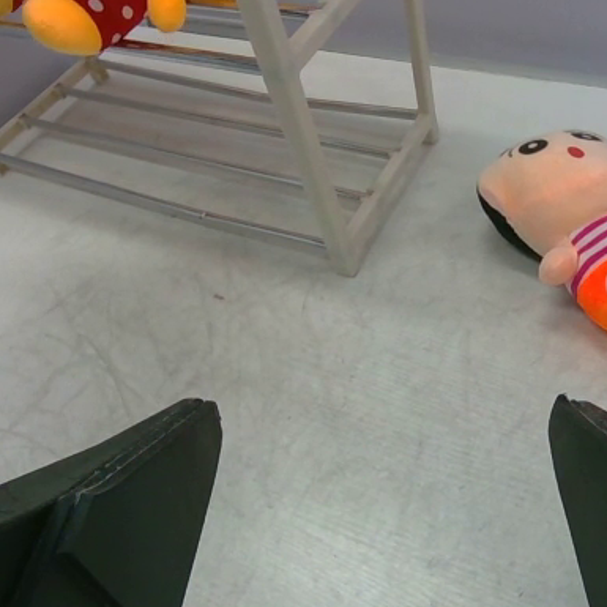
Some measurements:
1. Sideways, where's the toy @ (x=562, y=194) compared to the fingertips, in inches? Digits only. Positive means right.
4.9
2. How far does the arm still need to advance before the fingertips are even with the toy @ (x=562, y=194), in inches? Digits only.
10.2
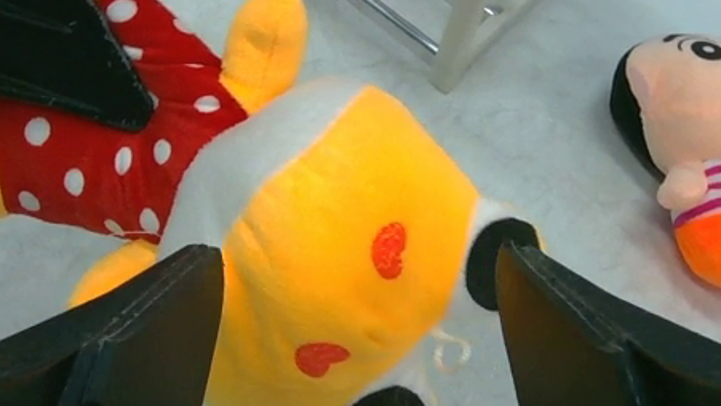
3. Sideways, where's the red dotted dress compared to the fingertips, in inches? Digits only. Positive means right.
-3.5
4. How far does the arm still need to advance before the fingertips are even with the yellow-orange stuffed toy @ (x=354, y=235), in inches? Digits only.
0.4
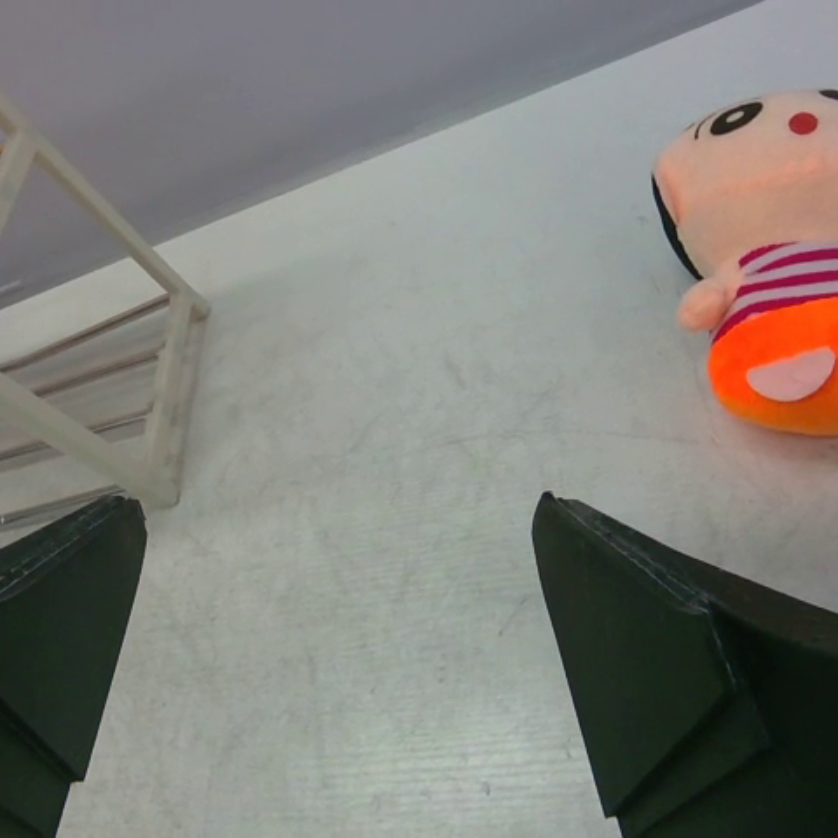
5. Sideways, where's the toy @ (x=779, y=187) compared to the fingertips, in inches? Digits only. Positive means right.
7.5
6. How far does the arm still need to advance before the fingertips are even with the toy @ (x=779, y=187), in inches? Digits only.
7.1
